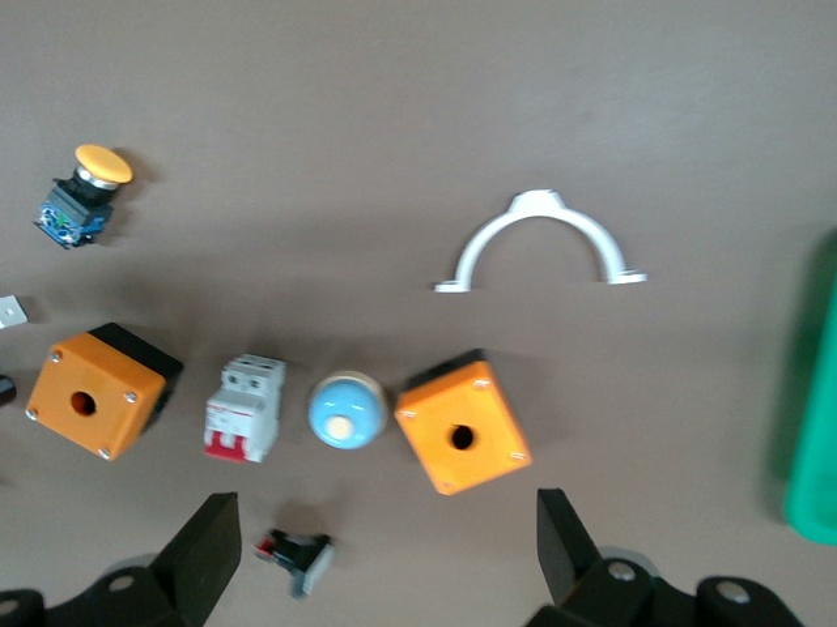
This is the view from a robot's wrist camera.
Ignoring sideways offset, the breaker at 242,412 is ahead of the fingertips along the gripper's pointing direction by 21.4cm.
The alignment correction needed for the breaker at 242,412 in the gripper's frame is 12.2cm left and 3.8cm down.
